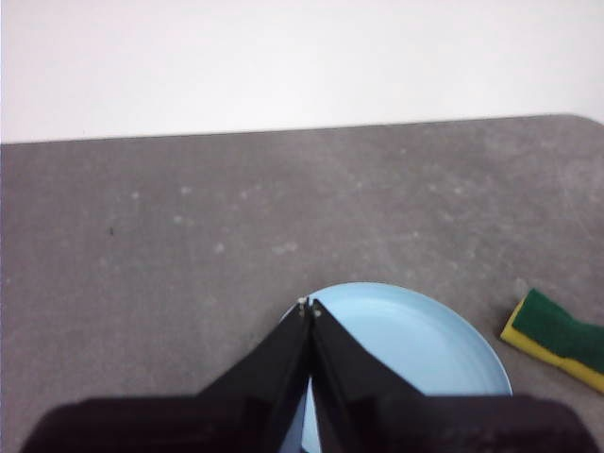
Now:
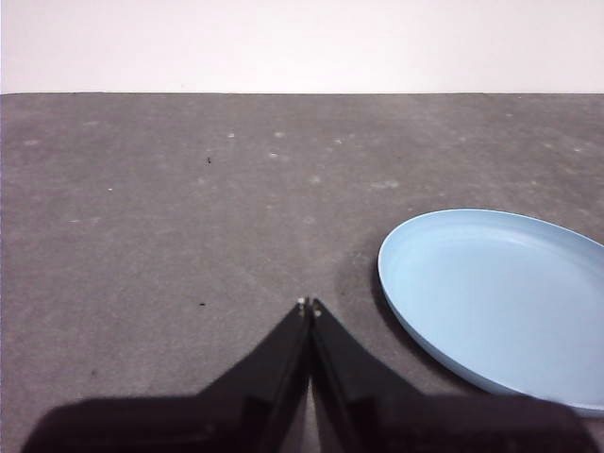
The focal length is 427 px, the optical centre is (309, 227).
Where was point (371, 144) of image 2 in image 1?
[275, 197]
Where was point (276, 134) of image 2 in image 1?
[182, 191]
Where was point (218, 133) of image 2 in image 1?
[123, 193]
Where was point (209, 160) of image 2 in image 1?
[111, 232]
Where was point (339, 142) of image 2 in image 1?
[244, 196]
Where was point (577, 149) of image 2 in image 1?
[457, 190]
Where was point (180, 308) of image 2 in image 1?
hidden
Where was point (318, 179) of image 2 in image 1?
[222, 247]
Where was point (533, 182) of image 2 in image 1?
[415, 233]
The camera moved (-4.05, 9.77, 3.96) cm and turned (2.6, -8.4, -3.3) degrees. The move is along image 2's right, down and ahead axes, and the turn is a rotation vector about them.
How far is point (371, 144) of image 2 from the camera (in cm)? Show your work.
Same point in image 1: (275, 197)
Lens distortion: small
With the camera's turn undone = (275, 197) rotated by (-2.6, 8.4, 3.3) degrees = (339, 216)
Shift in y = 216 − 144 = 72 px
Pixels from centre = 216 − 227 = -11 px
Depth = (focal length × move down − pixels from centre × move ahead) / shift = (427 × 9.77 − (-11) × 3.96) / 72 = (4171.79 − (-43.56)) / 72 = 4215.35 / 72 = 58.5 cm
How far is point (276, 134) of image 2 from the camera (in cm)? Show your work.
Same point in image 1: (182, 191)
Lens distortion: small
With the camera's turn undone = (182, 191) rotated by (-2.6, 8.4, 3.3) degrees = (250, 206)
Shift in y = 206 − 134 = 72 px
Pixels from centre = 206 − 227 = -21 px
Depth = (focal length × move down − pixels from centre × move ahead) / shift = (427 × 9.77 − (-21) × 3.96) / 72 = (4171.79 − (-83.16)) / 72 = 4254.95 / 72 = 59.1 cm
